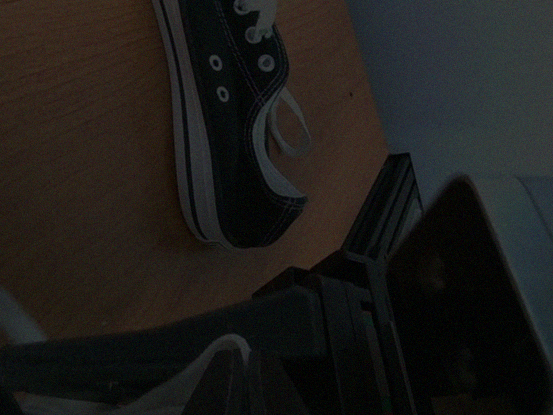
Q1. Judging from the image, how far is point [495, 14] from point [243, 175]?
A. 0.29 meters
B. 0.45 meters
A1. B. 0.45 meters

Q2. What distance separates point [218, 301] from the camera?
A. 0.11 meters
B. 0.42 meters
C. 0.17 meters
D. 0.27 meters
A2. D. 0.27 meters

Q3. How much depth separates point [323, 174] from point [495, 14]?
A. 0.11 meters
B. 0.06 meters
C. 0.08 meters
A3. A. 0.11 meters

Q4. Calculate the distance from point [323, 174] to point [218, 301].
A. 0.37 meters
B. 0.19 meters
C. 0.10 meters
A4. B. 0.19 meters

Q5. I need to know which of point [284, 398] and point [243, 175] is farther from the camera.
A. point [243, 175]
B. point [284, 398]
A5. A. point [243, 175]

